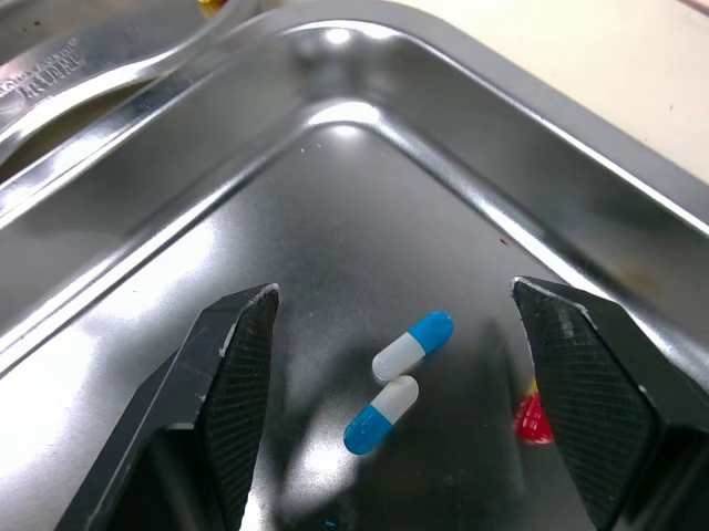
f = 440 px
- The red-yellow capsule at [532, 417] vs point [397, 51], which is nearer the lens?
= red-yellow capsule at [532, 417]
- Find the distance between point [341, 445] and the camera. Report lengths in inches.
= 4.0
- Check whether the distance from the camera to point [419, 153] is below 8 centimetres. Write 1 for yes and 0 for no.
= 0
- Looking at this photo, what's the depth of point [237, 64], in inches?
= 5.0
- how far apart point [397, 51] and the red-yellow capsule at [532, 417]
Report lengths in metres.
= 0.107
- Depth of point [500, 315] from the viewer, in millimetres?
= 113
